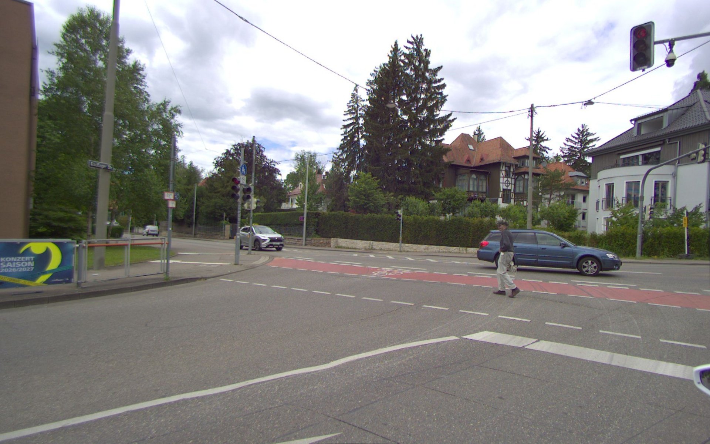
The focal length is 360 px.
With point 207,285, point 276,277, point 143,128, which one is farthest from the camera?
point 143,128

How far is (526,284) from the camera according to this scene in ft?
29.9

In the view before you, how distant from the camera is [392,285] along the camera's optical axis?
28.7 ft

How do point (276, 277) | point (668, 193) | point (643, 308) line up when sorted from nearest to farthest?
point (643, 308), point (276, 277), point (668, 193)

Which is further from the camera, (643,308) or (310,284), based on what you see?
(310,284)

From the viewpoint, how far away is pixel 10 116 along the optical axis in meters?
14.6

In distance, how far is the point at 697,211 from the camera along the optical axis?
2705 cm

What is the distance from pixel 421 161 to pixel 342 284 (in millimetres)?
35464

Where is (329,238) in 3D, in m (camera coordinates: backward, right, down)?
(-33.38, -2.62, 1.16)

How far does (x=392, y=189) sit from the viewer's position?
146ft

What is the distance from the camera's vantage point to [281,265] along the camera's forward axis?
41.3 ft

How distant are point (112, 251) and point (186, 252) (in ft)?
8.86

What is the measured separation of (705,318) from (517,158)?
51710mm

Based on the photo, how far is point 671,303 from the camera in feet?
23.2

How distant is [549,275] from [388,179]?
103ft

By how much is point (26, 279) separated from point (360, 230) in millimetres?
26185

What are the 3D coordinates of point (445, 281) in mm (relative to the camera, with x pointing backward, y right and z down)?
(-9286, 2223, 1384)

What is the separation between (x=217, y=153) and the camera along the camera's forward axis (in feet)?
257

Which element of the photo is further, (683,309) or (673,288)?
(673,288)

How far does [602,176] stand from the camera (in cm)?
3461

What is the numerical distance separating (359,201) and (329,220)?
3315mm

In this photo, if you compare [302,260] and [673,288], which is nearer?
[673,288]

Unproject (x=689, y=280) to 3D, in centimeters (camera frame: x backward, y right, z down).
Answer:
(-1049, 955, 154)
